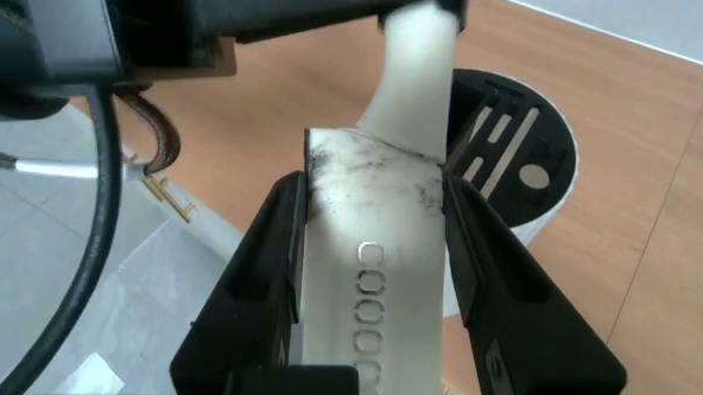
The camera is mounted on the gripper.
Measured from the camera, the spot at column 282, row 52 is 69.5 centimeters away.
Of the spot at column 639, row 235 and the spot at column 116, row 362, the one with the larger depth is the spot at column 116, row 362.
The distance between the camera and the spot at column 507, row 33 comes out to 67.5 centimeters.
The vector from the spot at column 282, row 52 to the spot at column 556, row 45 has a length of 46.9 centimeters.
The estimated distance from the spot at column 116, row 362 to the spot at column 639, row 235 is 144.2 centimeters.
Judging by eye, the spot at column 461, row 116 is 30.7 centimeters from the camera.
